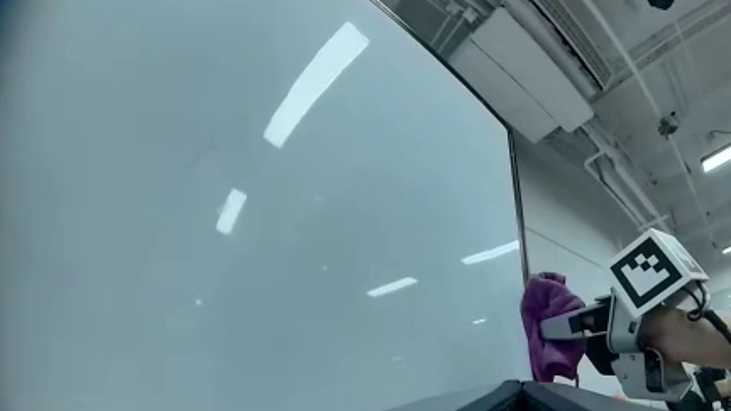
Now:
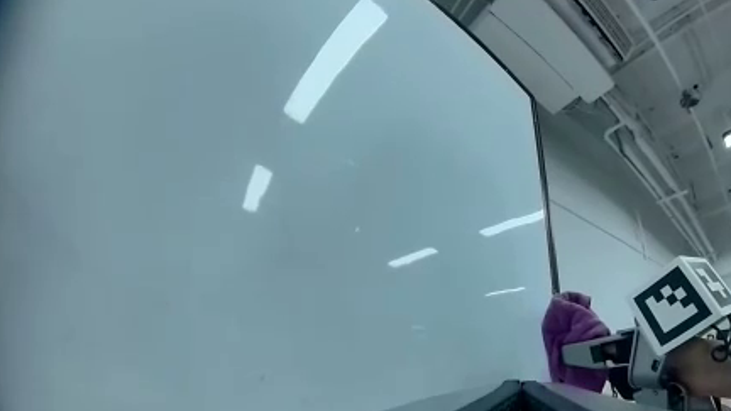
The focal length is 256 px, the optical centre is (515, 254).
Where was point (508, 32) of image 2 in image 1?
[489, 62]
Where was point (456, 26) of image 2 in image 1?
[432, 56]
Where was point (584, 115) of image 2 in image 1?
[564, 145]
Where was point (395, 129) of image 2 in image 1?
[340, 172]
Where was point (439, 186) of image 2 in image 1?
[392, 240]
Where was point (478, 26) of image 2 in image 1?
[457, 56]
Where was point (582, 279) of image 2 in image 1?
hidden
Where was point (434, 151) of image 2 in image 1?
[388, 196]
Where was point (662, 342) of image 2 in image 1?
moved
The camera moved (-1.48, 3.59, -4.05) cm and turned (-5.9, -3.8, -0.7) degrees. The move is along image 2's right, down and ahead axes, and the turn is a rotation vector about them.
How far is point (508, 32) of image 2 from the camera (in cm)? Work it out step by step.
Match in image 1: (489, 62)
Lens distortion: too large to triangulate
Depth ≈ 126.5 cm
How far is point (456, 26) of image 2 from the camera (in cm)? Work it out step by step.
Match in image 1: (432, 56)
Lens distortion: too large to triangulate
Depth ≈ 38.6 cm
